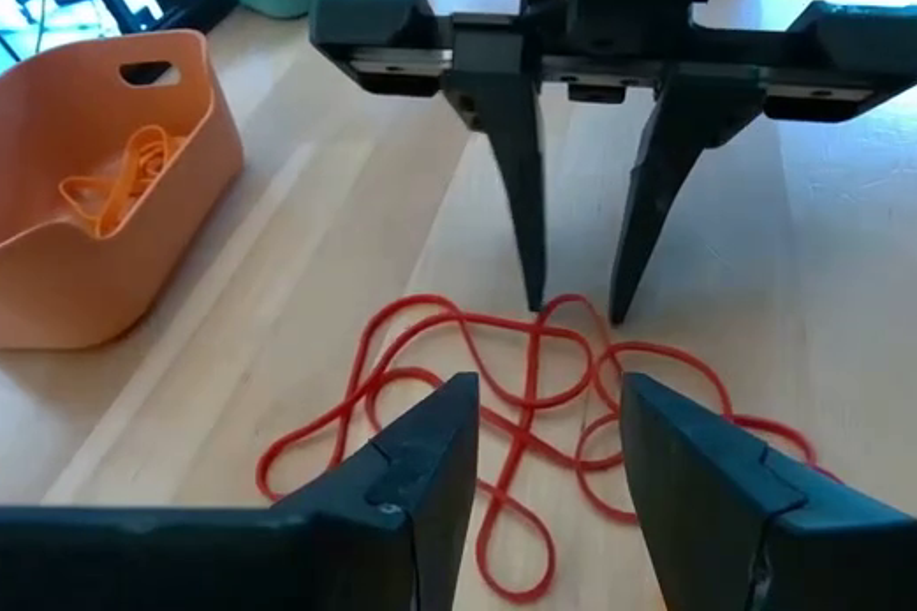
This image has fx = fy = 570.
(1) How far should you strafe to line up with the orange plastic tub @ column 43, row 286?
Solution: Left 16.3 centimeters.
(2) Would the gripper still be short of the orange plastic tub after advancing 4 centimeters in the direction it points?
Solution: Yes.
